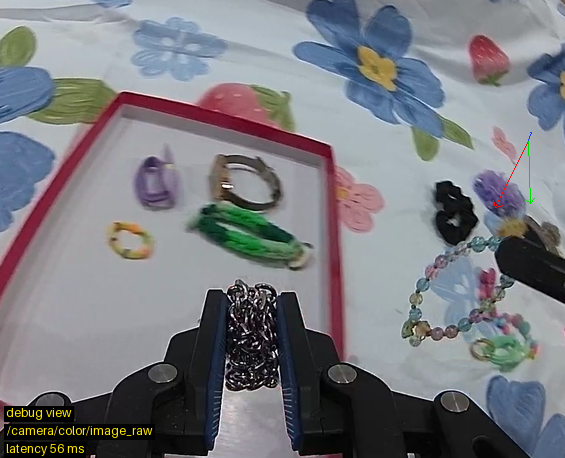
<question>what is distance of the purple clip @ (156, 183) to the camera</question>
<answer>27.9 cm.</answer>
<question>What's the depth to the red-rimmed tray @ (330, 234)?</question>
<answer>29.1 cm.</answer>
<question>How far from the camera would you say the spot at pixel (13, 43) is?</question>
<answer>29.2 cm.</answer>
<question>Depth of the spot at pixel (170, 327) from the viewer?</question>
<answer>22.3 cm.</answer>
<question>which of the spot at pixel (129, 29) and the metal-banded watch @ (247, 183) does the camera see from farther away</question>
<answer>The spot at pixel (129, 29).</answer>
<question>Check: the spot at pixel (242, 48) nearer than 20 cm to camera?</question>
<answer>No.</answer>
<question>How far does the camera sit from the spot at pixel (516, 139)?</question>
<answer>64.9 cm.</answer>
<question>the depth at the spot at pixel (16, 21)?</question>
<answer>30.4 cm.</answer>
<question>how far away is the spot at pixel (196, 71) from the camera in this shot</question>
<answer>39.3 cm.</answer>
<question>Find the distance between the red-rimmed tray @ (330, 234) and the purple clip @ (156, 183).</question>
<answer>14.2 cm.</answer>
